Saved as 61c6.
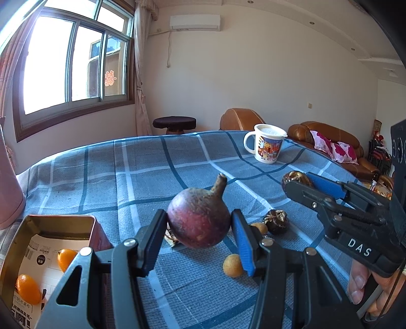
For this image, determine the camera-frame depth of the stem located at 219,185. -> ~115 millimeters.
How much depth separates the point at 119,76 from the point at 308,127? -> ~344 millimeters.
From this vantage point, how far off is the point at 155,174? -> ~332 millimeters.
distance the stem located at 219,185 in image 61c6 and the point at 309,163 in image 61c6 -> ~407 millimeters.
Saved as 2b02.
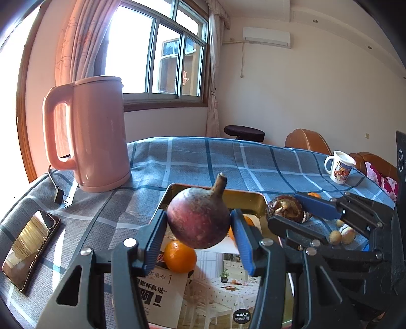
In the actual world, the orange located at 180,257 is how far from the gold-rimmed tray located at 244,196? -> ~139 millimeters.
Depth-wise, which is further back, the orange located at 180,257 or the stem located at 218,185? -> The orange.
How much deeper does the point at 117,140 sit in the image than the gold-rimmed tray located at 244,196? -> ~51 millimeters.
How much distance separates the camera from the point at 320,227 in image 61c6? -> ~198 millimeters.
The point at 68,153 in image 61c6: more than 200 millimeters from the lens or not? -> Yes.
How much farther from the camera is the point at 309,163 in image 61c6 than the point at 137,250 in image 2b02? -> 301 millimeters.
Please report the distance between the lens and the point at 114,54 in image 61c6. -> ~1408 millimeters.
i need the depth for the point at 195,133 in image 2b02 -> ~2188 millimeters.
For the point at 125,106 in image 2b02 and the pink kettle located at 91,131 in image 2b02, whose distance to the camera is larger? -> The point at 125,106 in image 2b02.
